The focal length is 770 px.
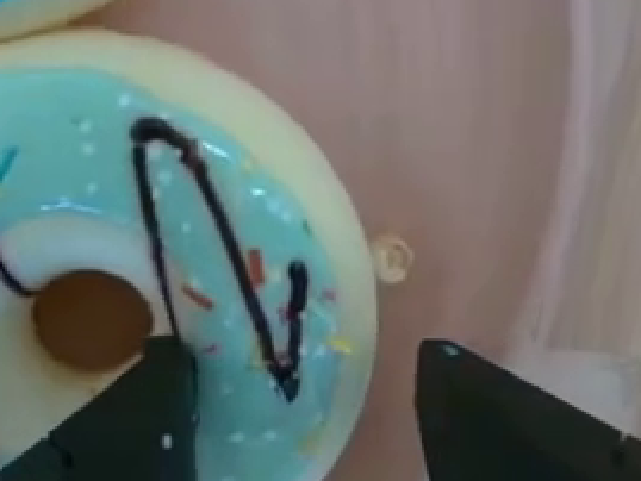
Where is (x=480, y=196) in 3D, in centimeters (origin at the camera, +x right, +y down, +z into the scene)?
(2.7, -0.8, 13.6)

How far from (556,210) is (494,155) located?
15 millimetres

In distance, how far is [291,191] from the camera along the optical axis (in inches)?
3.63

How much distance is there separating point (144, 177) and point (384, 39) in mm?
56

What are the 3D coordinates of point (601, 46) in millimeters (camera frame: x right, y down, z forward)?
(47, -33, 134)

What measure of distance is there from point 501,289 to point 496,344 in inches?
0.39

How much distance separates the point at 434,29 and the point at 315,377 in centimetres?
6.4

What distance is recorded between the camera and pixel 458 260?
13.7cm

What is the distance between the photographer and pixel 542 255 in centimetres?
14.0

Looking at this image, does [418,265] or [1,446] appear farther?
[418,265]

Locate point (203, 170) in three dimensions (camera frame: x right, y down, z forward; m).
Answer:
(-0.014, -0.008, 0.089)

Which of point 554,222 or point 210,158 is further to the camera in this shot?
point 554,222

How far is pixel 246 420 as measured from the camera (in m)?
0.098

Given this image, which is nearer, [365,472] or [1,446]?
[1,446]

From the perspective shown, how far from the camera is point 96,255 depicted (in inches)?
3.61

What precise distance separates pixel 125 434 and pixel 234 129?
0.037m

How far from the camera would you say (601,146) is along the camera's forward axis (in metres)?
0.138

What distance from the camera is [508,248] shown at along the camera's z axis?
0.138m

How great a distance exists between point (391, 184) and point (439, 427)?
0.048 meters

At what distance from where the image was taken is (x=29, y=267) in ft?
0.301

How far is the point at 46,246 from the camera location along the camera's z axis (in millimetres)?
91
